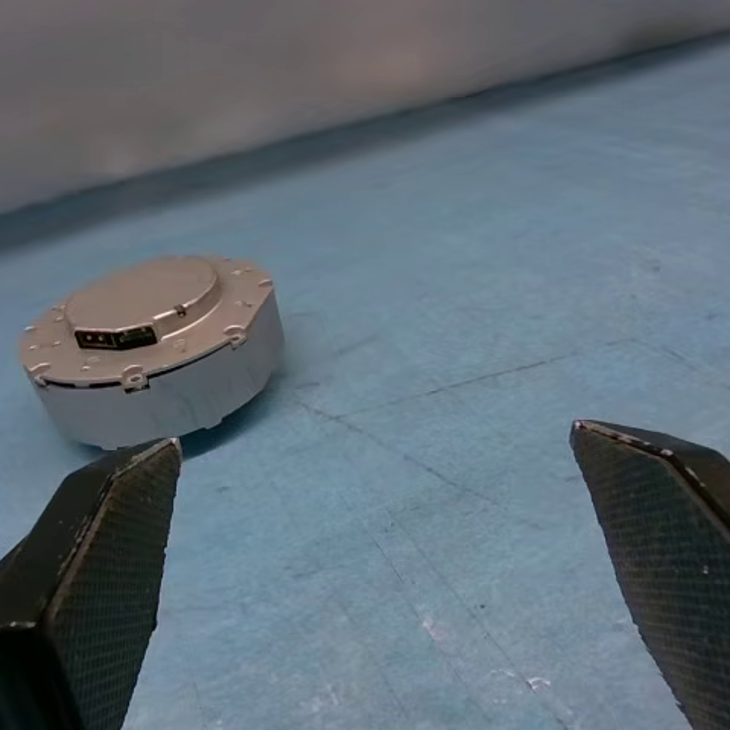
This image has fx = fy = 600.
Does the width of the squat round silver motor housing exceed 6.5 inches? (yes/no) no
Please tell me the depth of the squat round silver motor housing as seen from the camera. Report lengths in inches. 8.7 inches
